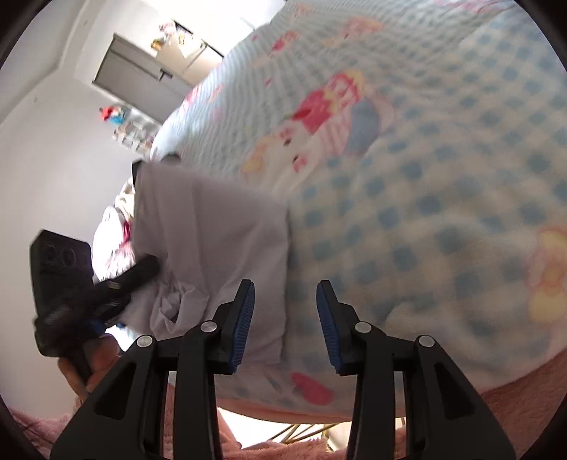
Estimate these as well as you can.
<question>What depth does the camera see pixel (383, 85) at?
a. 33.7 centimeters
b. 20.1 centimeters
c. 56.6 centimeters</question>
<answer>b</answer>
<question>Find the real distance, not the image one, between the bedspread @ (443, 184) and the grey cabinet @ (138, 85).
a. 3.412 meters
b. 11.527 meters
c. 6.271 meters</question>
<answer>a</answer>
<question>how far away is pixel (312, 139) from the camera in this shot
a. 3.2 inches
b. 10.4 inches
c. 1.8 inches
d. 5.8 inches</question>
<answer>b</answer>
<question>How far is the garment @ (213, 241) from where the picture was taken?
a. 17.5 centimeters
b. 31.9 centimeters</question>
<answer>a</answer>
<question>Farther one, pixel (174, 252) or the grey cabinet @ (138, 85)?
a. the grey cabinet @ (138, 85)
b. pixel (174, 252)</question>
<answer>a</answer>
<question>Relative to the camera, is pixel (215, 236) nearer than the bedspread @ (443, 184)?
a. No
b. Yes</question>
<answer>a</answer>
